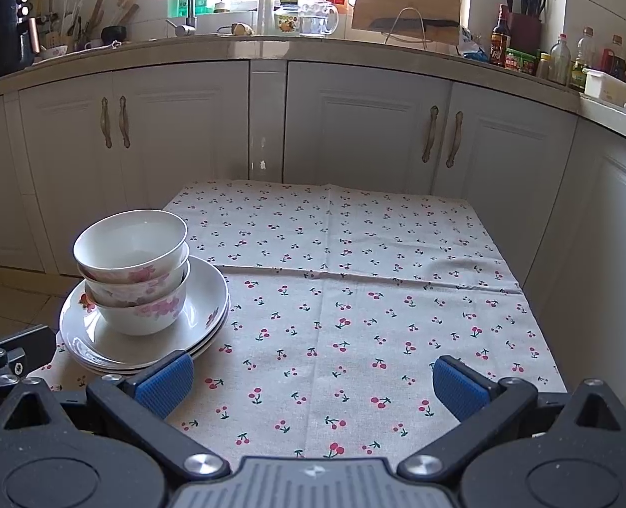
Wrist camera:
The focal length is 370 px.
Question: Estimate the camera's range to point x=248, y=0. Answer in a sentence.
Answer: The range from the camera to point x=248, y=0 is 111.9 cm.

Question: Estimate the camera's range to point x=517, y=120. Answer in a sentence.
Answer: The range from the camera to point x=517, y=120 is 77.3 cm.

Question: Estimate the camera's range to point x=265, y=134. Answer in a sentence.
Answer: The range from the camera to point x=265, y=134 is 85.3 cm.

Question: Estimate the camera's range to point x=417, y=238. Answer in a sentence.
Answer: The range from the camera to point x=417, y=238 is 55.6 cm.

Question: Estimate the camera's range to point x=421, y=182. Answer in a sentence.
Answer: The range from the camera to point x=421, y=182 is 89.2 cm.

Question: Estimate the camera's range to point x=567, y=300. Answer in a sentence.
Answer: The range from the camera to point x=567, y=300 is 79.5 cm.

